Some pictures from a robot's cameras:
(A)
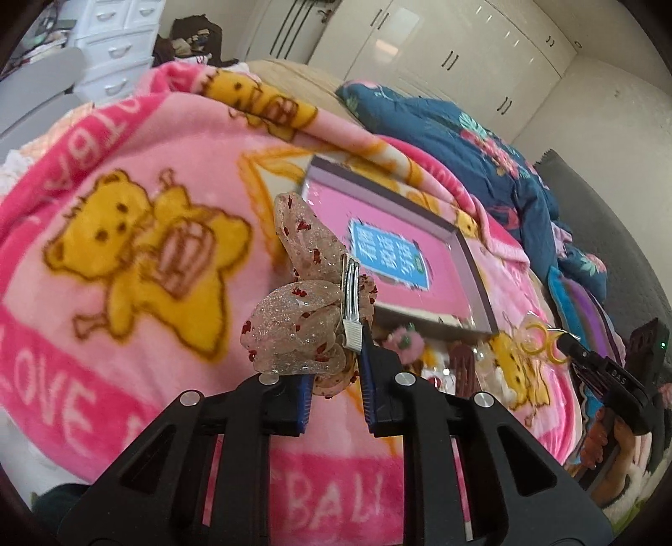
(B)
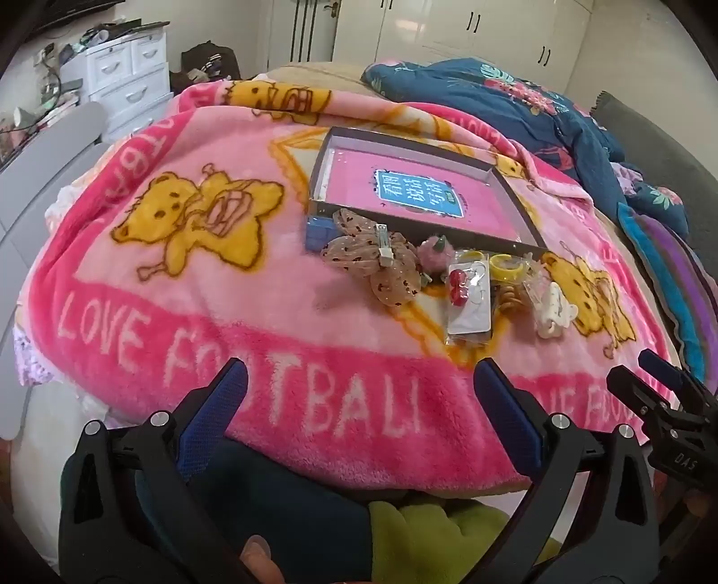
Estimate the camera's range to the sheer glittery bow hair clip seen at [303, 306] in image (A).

The distance from the camera to the sheer glittery bow hair clip seen at [303, 306] in image (A) comes out to 10.3 cm.

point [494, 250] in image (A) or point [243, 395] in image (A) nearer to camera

Looking at point [494, 250] in image (A) and point [243, 395] in image (A), the camera sits closer to point [243, 395] in image (A).

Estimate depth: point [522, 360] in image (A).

Measured from the camera, point [522, 360] in image (A) is 35.7 cm away.

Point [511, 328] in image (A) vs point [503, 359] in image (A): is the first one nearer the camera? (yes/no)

no

